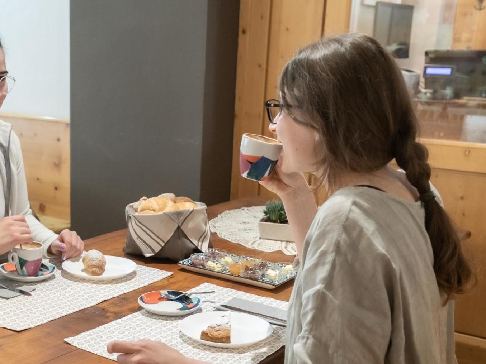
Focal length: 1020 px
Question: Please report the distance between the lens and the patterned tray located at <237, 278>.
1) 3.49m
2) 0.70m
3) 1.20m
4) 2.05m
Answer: 4)

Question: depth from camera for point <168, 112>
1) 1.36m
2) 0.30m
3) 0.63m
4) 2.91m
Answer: 4)

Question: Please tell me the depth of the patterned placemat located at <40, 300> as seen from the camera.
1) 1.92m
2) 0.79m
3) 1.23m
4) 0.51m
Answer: 1)

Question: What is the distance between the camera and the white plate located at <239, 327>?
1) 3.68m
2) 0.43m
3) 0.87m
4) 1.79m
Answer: 4)

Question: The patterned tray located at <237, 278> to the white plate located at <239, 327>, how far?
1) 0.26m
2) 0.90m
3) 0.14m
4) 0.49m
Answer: 1)

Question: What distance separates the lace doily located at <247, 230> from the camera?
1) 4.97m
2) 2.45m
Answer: 2)

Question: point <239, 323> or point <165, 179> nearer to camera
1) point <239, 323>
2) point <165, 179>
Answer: 1)

